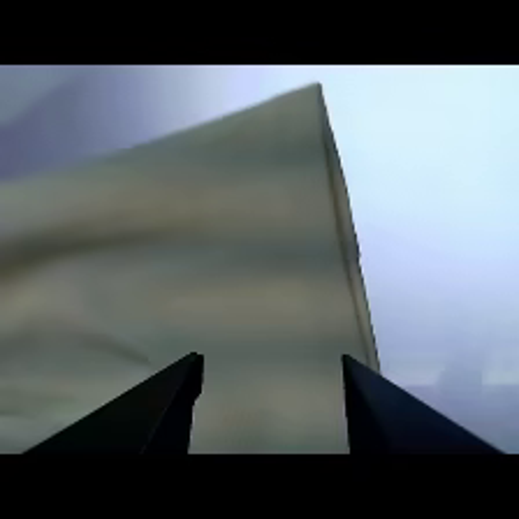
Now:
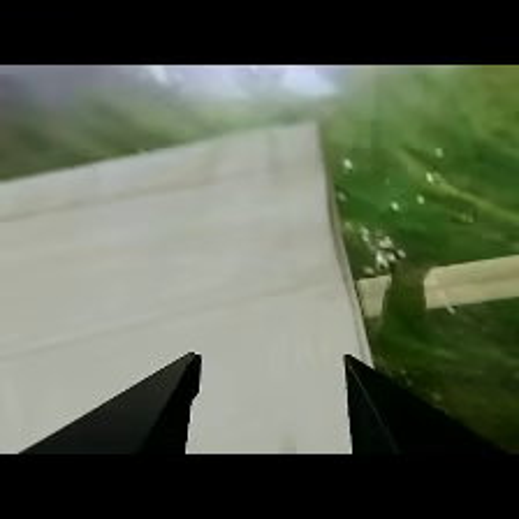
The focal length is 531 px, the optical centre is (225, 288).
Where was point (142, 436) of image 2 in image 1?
on the gripper
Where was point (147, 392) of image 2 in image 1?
on the gripper
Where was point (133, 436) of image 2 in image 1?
on the gripper
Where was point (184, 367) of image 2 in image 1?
on the gripper
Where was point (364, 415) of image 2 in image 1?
on the gripper
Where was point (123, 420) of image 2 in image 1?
on the gripper
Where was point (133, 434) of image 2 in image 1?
on the gripper
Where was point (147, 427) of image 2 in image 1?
on the gripper
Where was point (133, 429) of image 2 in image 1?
on the gripper
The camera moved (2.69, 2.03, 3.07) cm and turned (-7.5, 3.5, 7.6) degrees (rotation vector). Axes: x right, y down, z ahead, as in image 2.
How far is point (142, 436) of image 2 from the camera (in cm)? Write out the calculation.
In image 1: it moves with the camera, so can't triangulate
Depth by eye ≈ 11.6 cm
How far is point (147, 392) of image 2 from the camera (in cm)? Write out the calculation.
In image 1: it moves with the camera, so can't triangulate
Depth by eye ≈ 13.3 cm
